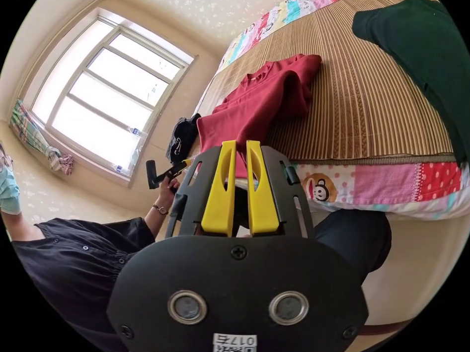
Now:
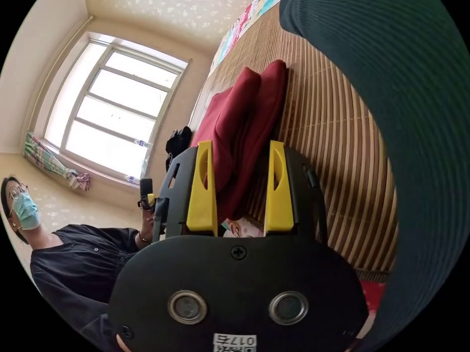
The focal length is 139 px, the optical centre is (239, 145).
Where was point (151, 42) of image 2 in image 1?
[160, 31]
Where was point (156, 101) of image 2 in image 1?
[154, 91]
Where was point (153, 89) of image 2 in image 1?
[154, 78]
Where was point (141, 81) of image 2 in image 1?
[144, 68]
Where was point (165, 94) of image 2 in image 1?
[165, 85]
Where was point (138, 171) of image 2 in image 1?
[127, 161]
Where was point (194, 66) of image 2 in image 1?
[199, 62]
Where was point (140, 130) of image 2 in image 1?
[135, 118]
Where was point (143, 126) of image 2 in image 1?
[139, 114]
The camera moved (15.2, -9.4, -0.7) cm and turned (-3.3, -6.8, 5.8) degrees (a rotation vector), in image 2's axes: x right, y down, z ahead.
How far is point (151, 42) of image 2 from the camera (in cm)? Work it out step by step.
Same point in image 1: (160, 31)
Lens distortion: too large to triangulate
Depth by eye ≈ 134.5 cm
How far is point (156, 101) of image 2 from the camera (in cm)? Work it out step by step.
Same point in image 1: (154, 91)
Lens distortion: too large to triangulate
Depth by eye ≈ 157.9 cm
